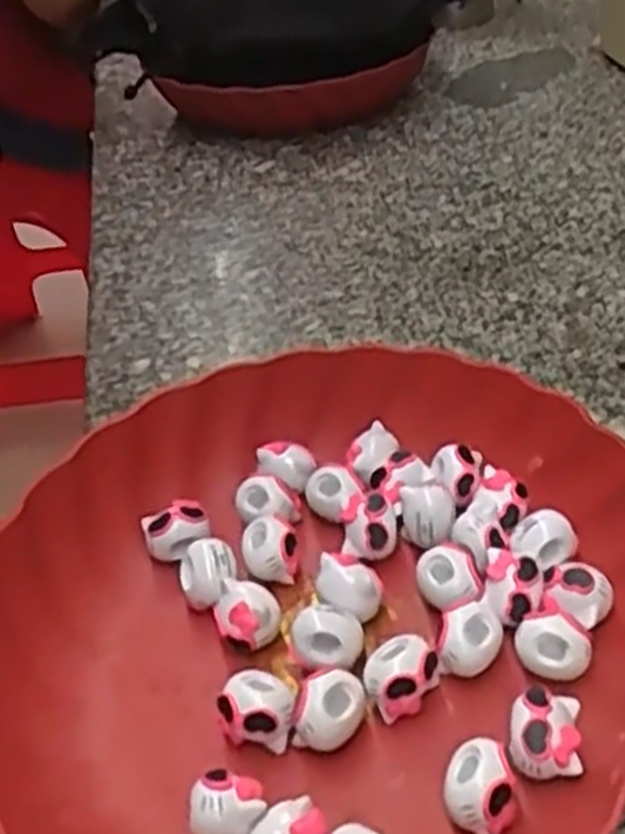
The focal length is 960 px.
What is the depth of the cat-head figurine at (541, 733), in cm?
30.7
